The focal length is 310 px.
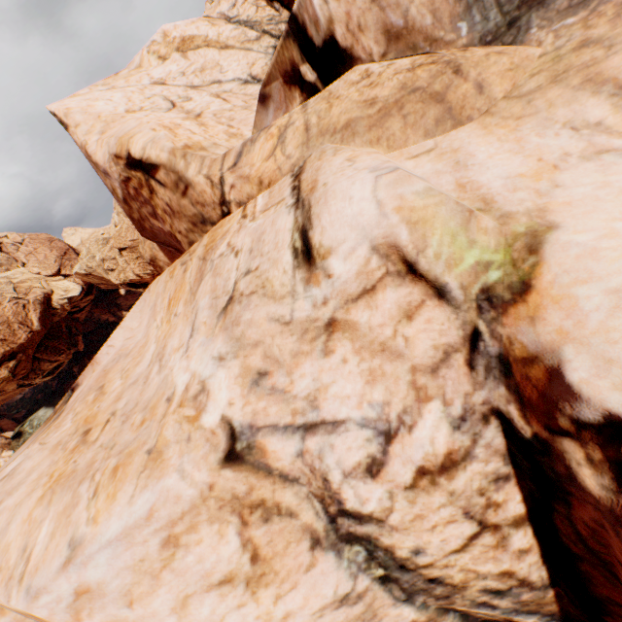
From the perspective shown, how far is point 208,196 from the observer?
9.30 m

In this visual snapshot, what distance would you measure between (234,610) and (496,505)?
4.50 metres

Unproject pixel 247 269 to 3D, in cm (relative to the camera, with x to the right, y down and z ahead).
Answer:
(-128, -83, 624)

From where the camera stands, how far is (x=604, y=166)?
4.32 m

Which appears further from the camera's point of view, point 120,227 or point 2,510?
point 120,227

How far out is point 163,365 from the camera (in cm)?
689

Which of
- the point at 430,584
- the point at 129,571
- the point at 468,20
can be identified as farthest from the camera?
the point at 468,20

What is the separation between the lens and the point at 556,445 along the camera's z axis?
379 centimetres

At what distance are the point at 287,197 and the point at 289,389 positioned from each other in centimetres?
399

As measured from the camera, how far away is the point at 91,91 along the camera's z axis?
14.9 meters

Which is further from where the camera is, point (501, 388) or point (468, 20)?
point (468, 20)

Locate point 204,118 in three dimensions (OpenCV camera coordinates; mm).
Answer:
(-4464, -8093, 13047)

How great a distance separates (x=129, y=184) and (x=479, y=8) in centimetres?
1137

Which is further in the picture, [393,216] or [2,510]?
[2,510]

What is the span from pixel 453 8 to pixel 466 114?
277 centimetres

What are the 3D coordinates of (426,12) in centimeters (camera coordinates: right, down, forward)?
(264, -684, 712)

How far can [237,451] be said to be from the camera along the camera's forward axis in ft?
16.6

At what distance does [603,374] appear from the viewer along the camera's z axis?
3.45 metres

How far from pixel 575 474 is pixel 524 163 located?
4.55 meters

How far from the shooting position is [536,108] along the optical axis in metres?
5.61

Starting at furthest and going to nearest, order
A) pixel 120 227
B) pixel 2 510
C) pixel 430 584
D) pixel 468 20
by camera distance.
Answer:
1. pixel 120 227
2. pixel 468 20
3. pixel 2 510
4. pixel 430 584

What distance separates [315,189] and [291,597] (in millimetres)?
7046

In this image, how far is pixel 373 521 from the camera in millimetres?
5105
